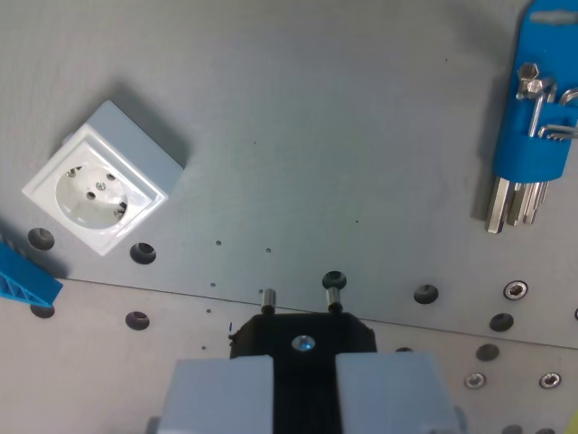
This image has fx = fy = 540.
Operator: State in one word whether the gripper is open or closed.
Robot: Open
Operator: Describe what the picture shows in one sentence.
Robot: A robot gripper is over a grey metal surface with holes in it, with a white power socket on the left, a blue holder of hex keys on the right and part of a blue plastic object at the left edge.
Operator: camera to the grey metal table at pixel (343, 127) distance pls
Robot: Roughly 35.3 cm
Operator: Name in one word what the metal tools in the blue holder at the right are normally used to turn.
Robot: Screws
